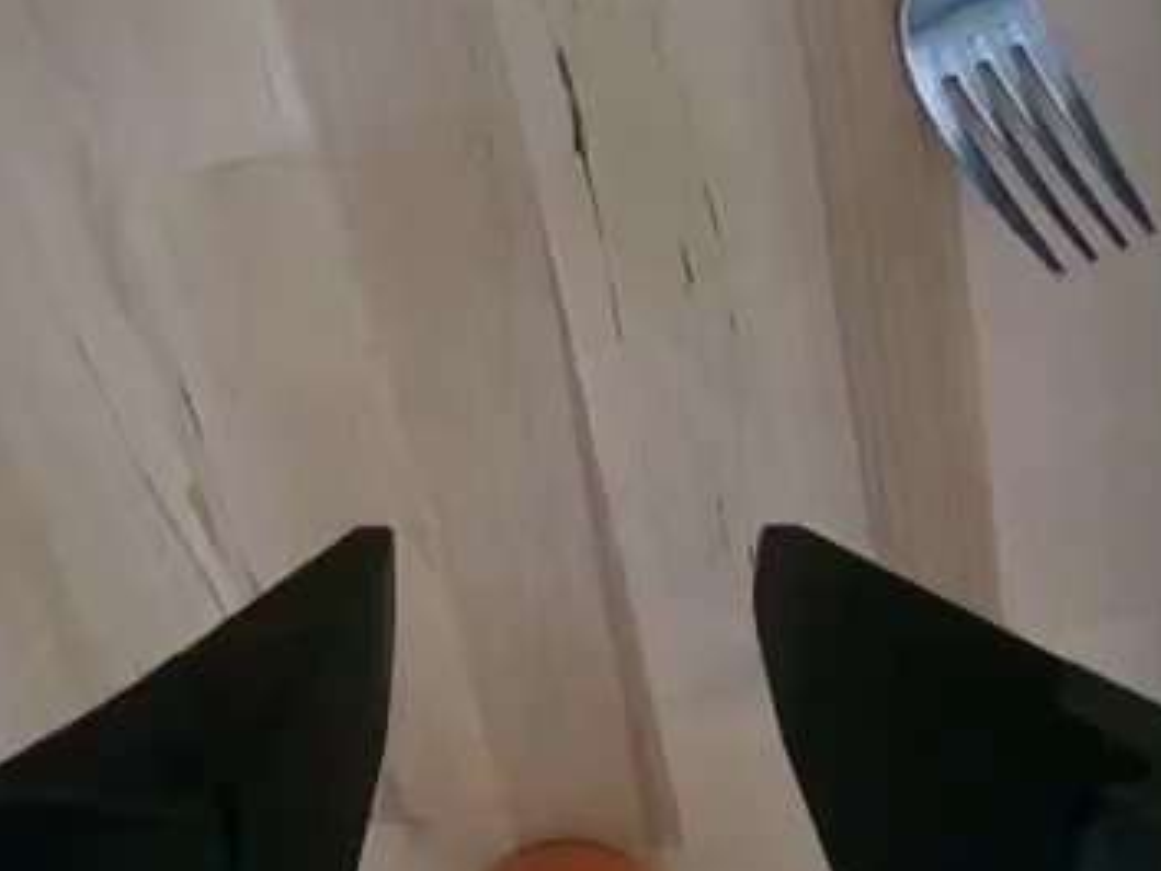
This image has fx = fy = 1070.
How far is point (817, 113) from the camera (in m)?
0.224
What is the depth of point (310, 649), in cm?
7.6
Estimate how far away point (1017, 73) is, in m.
0.219
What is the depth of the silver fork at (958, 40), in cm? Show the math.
Actual size ≈ 2.8 cm
Edge pixels: (905, 68), (1033, 2)
Size in the image = √((1033 - 905)² + (68 - 2)²) = 144 px
Distance from the camera = focal length · actual size / size in the image = 1070 · 2.8 / 144 = 20.8 cm
